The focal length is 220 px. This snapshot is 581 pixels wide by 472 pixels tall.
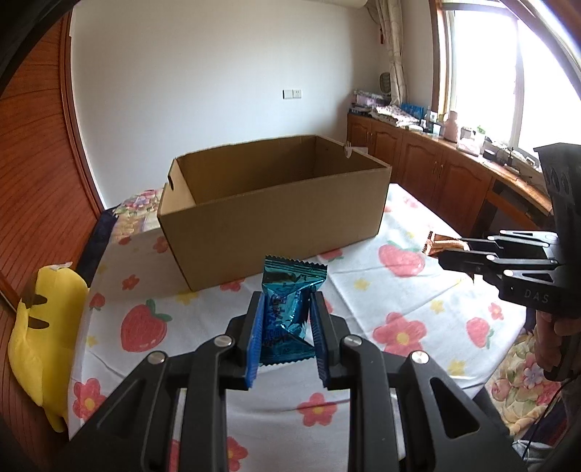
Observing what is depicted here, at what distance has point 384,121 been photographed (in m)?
1.530

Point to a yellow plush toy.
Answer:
[44,327]

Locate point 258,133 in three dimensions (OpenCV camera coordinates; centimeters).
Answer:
(-27.4, -96.4, 182.8)

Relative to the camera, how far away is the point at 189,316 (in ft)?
0.805

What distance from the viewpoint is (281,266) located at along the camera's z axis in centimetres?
13.1

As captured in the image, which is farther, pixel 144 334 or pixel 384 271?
pixel 384 271

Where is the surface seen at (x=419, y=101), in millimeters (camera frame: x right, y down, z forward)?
(1162, -1240, 1437)

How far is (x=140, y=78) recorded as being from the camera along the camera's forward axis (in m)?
1.124

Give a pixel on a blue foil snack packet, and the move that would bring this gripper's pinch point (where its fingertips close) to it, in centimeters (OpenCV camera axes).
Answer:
[289, 301], offset (0.0, -0.1, -1.1)

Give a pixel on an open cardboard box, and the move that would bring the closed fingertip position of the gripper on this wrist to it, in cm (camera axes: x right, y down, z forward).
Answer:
(276, 214), offset (-1.4, -6.4, 12.1)

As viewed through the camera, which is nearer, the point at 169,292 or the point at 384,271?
the point at 169,292

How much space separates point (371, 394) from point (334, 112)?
2310 millimetres

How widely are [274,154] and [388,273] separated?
321 mm

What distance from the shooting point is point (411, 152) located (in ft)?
4.571

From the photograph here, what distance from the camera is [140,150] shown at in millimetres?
1506

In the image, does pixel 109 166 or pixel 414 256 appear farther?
pixel 109 166

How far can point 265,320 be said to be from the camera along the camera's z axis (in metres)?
0.114

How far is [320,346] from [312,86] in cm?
217.1

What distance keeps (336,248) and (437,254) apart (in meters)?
0.184

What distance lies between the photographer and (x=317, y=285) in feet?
0.406
